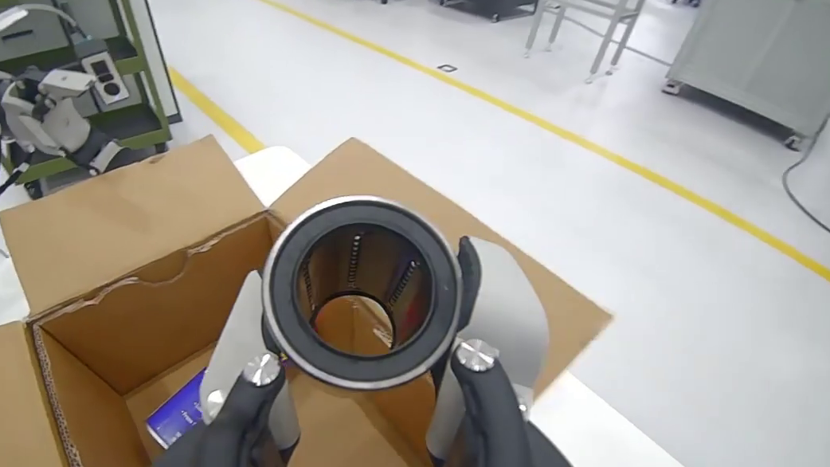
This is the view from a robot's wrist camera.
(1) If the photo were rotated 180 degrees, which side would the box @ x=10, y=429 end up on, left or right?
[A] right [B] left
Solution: A
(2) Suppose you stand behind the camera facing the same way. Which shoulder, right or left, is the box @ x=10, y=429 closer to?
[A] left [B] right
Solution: A
